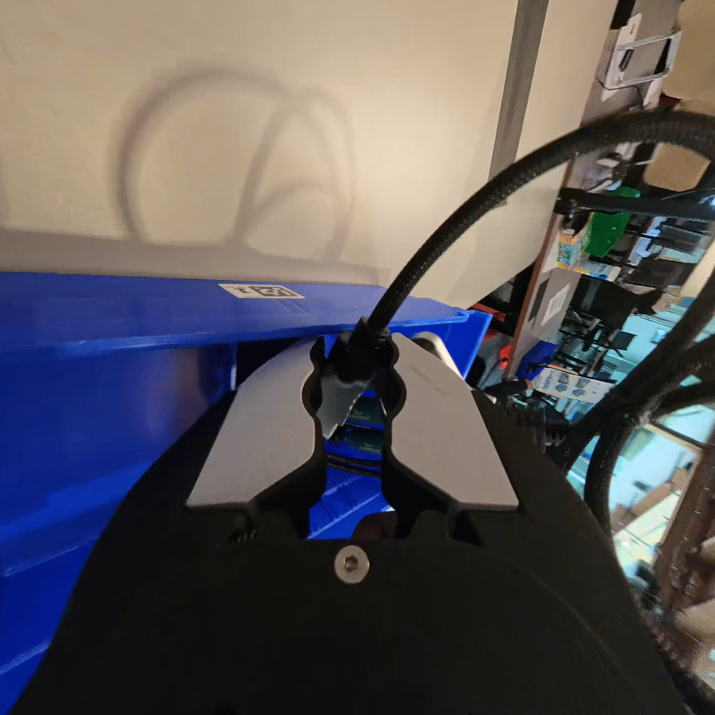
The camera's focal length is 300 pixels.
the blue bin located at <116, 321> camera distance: 4 in
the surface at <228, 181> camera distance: 6 in
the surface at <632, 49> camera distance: 45 in
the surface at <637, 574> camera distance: 167 in
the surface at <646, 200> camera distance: 16 in
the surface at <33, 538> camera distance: 7 in
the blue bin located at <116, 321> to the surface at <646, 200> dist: 23 in
